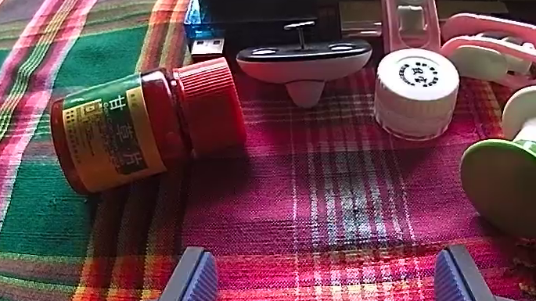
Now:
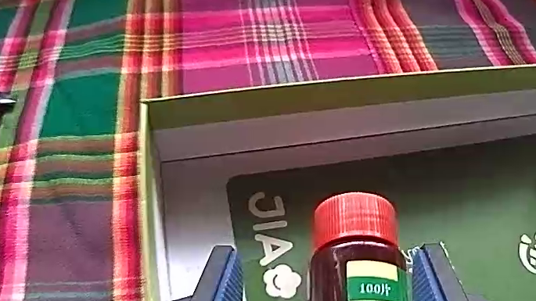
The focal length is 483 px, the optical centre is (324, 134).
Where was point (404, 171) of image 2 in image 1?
out of view
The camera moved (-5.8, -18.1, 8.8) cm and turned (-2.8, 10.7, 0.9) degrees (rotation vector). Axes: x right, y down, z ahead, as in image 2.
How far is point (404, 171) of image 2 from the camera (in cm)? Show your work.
In image 1: out of view, so can't triangulate
Estimated depth: about 19.9 cm
